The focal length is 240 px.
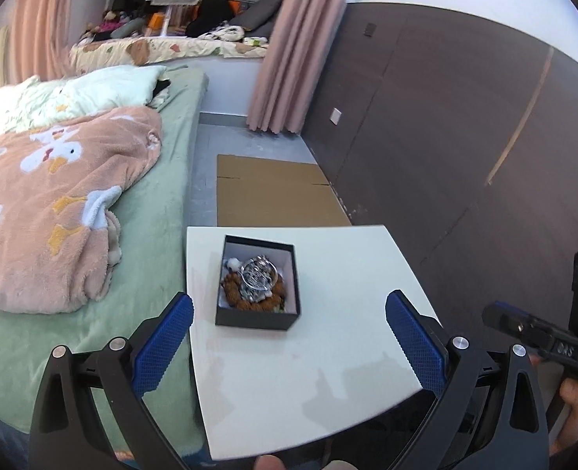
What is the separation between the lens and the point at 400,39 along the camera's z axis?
78.7cm

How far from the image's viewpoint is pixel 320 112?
1.56 m

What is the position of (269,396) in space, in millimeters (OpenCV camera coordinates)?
(-25, 205, 257)

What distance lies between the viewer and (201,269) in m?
0.36

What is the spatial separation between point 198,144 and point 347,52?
1157 millimetres

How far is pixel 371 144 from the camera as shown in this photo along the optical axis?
110.1 cm

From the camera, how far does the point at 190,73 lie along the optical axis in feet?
3.67

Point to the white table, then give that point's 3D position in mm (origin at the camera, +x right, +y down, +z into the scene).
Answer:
(327, 366), at (55, 189, 305)

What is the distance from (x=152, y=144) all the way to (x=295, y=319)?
0.53 m

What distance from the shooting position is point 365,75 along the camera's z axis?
3.538 ft

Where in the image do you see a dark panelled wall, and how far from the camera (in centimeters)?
[464, 151], 63.2 centimeters

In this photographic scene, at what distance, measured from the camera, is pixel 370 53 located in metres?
1.00

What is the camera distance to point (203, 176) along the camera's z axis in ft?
3.99

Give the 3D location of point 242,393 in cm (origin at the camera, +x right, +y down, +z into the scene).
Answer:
(-5.8, 19.8, 25.0)

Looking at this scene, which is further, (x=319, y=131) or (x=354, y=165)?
(x=319, y=131)

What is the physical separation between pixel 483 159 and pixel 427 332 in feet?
2.65

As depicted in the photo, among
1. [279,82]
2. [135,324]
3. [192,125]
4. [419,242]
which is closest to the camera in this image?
[135,324]

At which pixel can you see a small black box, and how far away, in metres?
(257, 321), 0.297 metres

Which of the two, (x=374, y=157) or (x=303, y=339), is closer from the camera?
(x=303, y=339)

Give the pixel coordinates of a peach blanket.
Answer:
[53,209]

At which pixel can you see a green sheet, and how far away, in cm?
(158, 218), 39.9 cm

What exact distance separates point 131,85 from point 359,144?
111.1 centimetres
